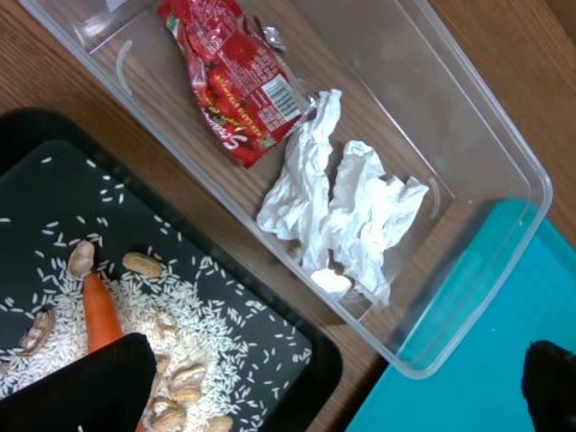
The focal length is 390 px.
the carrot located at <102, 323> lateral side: Left
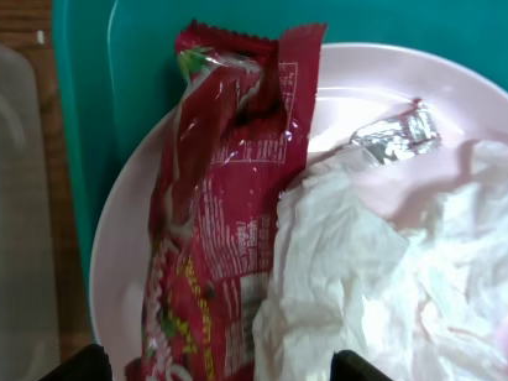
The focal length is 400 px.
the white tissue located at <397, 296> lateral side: Right
